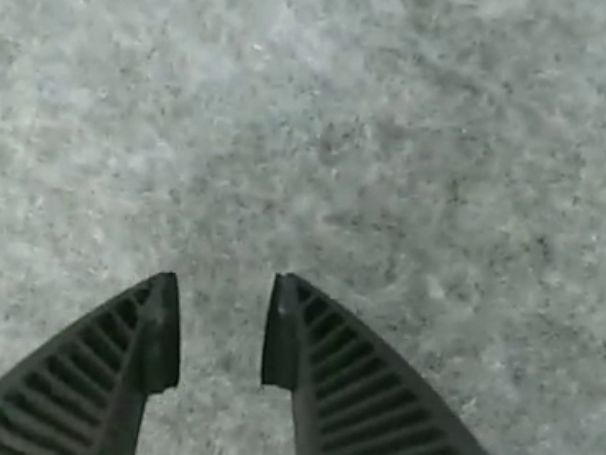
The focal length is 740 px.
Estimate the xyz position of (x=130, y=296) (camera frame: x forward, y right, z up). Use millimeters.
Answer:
(117, -27, -11)

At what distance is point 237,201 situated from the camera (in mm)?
147

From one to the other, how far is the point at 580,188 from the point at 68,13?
10.8cm

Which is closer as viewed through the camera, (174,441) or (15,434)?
(15,434)

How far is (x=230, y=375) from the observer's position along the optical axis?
150 millimetres

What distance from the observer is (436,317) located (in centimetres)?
15.5

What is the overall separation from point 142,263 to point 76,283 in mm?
13

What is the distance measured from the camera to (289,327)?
118 millimetres

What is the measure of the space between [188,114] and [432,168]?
0.164ft

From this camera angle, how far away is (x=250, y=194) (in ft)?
0.484

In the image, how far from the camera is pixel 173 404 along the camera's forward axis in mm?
148

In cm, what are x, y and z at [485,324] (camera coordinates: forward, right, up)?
(15.7, 3.6, -1.9)

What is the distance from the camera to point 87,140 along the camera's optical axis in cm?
14.2

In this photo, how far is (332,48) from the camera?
0.148 m

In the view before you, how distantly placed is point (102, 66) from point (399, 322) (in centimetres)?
7.8

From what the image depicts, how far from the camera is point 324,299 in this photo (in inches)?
4.77

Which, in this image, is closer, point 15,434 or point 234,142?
point 15,434

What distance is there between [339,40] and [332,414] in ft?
0.257

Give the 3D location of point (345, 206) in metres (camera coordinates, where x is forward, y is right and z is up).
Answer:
(0.151, 0.008, 0.004)

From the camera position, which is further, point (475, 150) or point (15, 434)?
point (475, 150)
